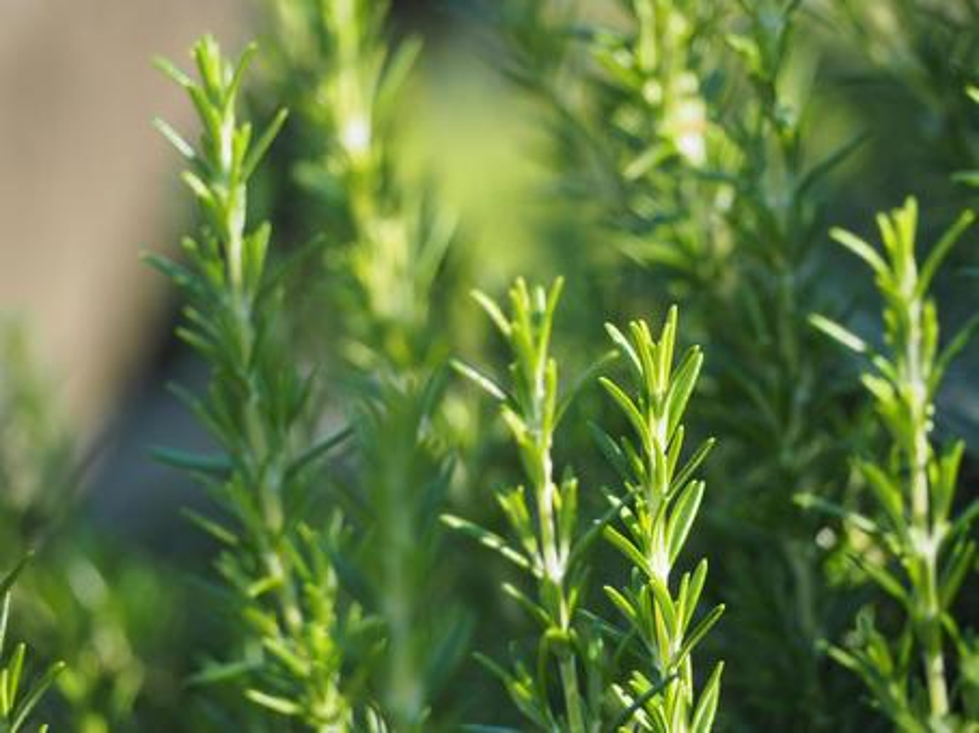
### How far from the camera would you say the rosemary sprig @ 255,419 is (centimetres)? Round it.
50cm.

